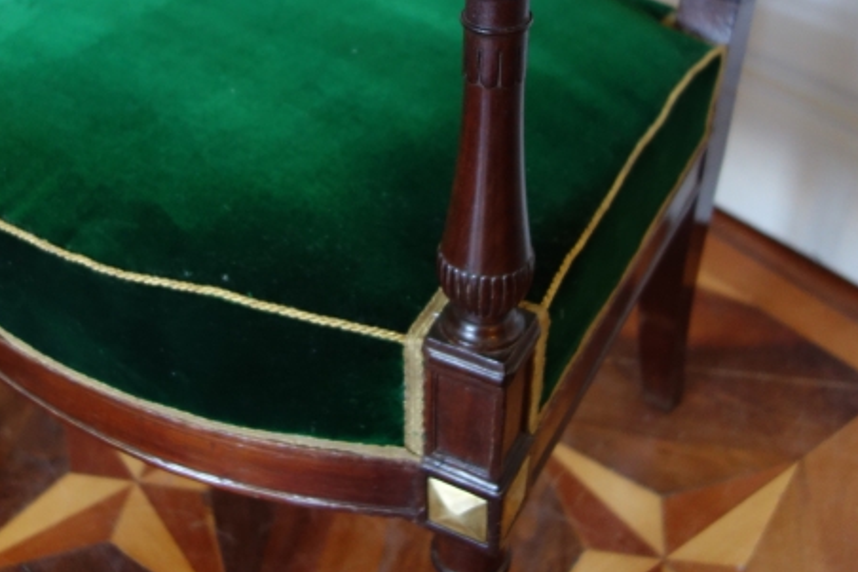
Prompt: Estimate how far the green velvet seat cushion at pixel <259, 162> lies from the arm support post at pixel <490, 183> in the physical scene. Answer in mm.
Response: 210 millimeters or so.

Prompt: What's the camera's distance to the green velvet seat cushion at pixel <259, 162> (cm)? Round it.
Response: It's 105 centimeters away.

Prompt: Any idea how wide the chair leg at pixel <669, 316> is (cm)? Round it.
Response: My estimate is 5 centimeters.

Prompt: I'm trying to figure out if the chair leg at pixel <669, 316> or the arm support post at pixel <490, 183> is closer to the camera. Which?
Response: The arm support post is closer.

